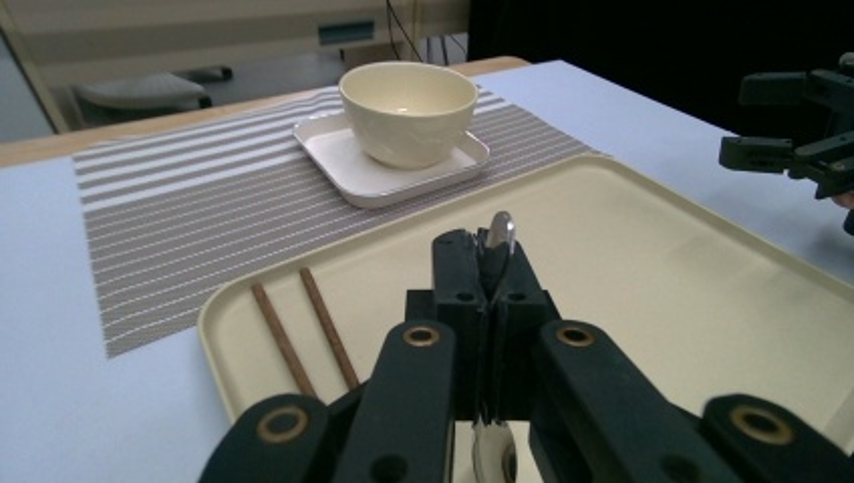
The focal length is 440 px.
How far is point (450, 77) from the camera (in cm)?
41.7
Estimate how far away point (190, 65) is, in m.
1.319
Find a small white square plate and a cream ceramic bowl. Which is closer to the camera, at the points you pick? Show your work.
Small white square plate: at (375, 186), depth ≈ 37.7 cm
Cream ceramic bowl: at (409, 99), depth ≈ 43.3 cm
Comparison: 37.7 < 43.3
Closer to the camera: small white square plate
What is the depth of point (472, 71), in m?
0.672
